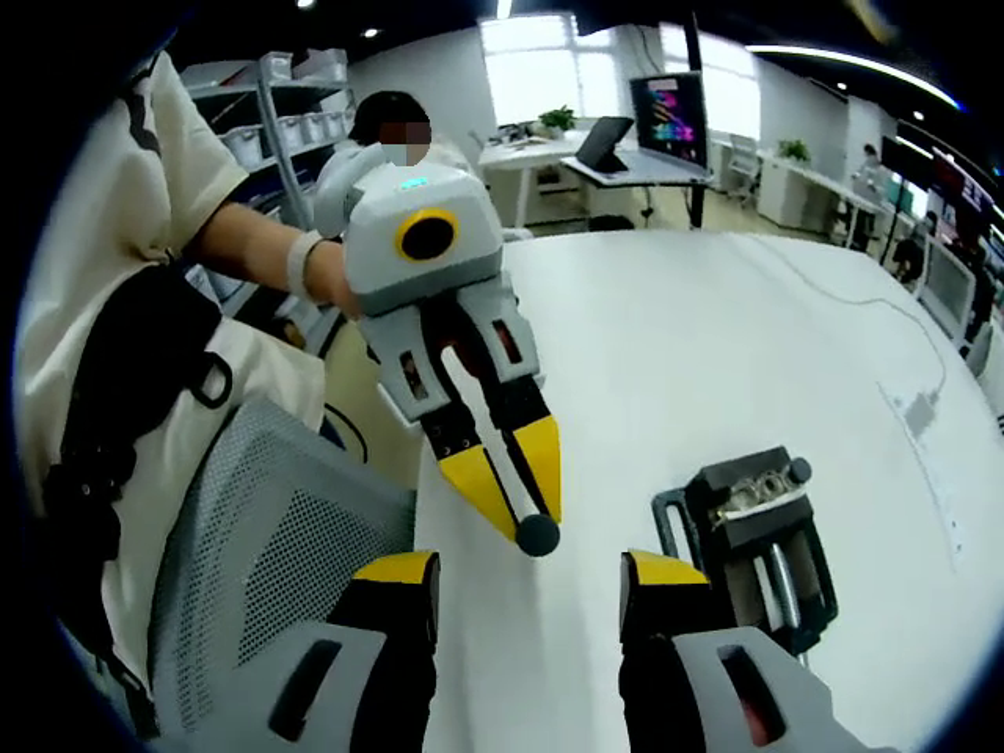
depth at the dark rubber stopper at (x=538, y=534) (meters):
0.13
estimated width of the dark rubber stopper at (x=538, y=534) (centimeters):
2
